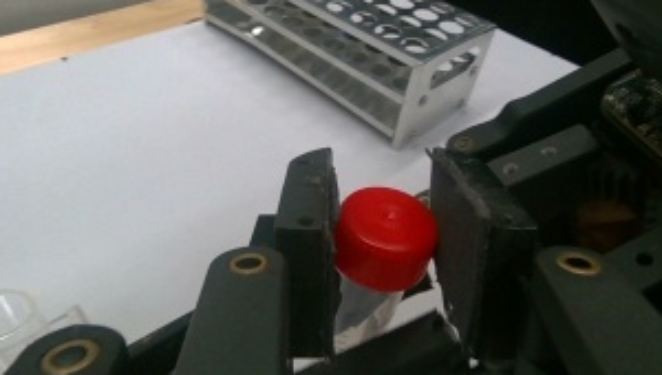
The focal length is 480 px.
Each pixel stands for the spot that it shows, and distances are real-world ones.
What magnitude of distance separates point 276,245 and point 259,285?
0.012 metres

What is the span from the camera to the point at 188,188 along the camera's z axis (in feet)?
1.002

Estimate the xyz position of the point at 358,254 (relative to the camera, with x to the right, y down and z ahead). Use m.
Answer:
(0.006, 0.013, 0.097)

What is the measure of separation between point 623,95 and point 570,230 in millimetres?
40

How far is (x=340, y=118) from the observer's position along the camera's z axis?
377 mm

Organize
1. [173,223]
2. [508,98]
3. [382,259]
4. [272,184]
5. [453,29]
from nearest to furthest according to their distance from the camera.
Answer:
[382,259] < [173,223] < [272,184] < [453,29] < [508,98]

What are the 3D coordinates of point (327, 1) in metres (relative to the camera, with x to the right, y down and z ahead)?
(-0.003, -0.141, 0.361)

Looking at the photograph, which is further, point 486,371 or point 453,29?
point 453,29

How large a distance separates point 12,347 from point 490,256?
0.396 feet

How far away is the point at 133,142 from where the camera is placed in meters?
0.331

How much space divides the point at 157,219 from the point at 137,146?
2.75 inches

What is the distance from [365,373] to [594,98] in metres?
0.095

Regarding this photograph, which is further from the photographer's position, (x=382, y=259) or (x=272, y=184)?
(x=272, y=184)

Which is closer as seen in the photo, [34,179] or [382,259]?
[382,259]

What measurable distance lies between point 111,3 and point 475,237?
2.203 m

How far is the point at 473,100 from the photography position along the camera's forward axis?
1.371 feet

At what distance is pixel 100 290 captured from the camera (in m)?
0.247

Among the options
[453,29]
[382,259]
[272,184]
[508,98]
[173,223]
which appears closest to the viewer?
[382,259]

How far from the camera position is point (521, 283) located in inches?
3.03

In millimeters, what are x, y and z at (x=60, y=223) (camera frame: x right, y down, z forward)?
(-155, 21, 275)

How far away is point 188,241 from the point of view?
277 millimetres

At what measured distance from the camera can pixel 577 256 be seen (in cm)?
7.2

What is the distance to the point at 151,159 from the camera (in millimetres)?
320
